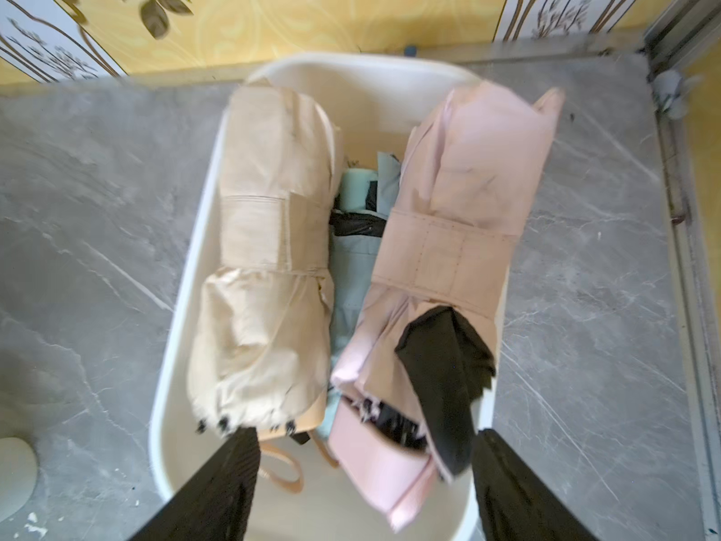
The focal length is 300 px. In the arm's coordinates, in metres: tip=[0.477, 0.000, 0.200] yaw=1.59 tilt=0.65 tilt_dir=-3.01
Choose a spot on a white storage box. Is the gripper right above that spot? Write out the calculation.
White storage box: pixel (378, 94)
Spot straight below the gripper: (369, 413)
Gap right in the image ≈ 0.005 m
Gap up in the image ≈ 0.167 m
Image right, in the arm's axes = (cos(yaw), sin(yaw)) = (cos(1.59), sin(1.59)) = (-0.019, 1.000)
Image up, in the arm's axes = (-sin(yaw), cos(yaw)) = (-1.000, -0.019)
Move = gap right × image right + gap up × image up = 0.005 × (-0.019, 1.000) + 0.167 × (-1.000, -0.019) = (-0.167, 0.002) m
New position = tip + move = (0.477, 0.000) + (-0.167, 0.002) = (0.310, 0.002) m
Distance to move = √((-0.167)² + 0.002²) = 0.167 m
Lined up (within 0.02 m)? 0.167 ≥ 0.02, so no
